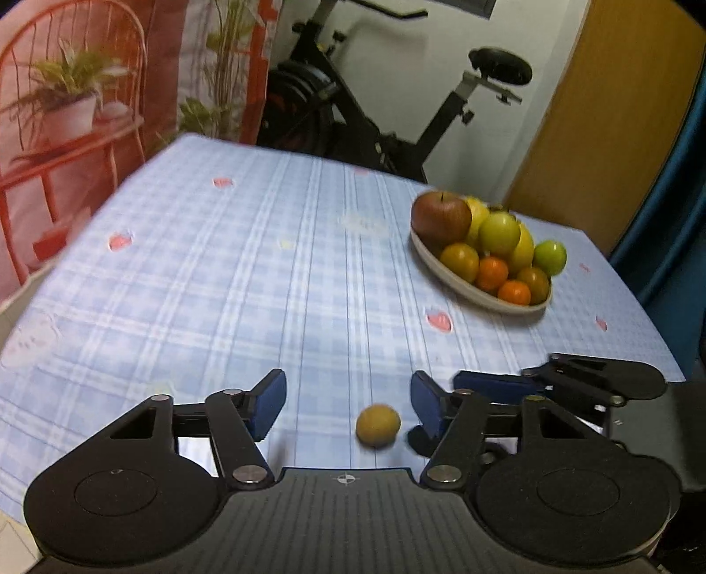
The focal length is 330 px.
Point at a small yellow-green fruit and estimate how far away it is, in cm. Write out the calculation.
Position in the image: (378, 425)
Endpoints: (357, 417), (397, 435)
Size in pixels = √((397 − 357)² + (435 − 417)²) = 44 px
True size ≈ 2.7 cm
Depth = focal length × true size ÷ size in pixels = 330 × 2.7 ÷ 44 = 20.3 cm
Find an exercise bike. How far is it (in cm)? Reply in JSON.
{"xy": [435, 131], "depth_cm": 93.8}
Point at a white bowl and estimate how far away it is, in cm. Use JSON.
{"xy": [446, 274], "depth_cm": 30.6}
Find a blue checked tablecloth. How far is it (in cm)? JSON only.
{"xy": [247, 274], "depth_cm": 27.5}
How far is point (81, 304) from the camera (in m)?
0.20
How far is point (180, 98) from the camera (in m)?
0.69
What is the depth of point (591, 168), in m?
0.55
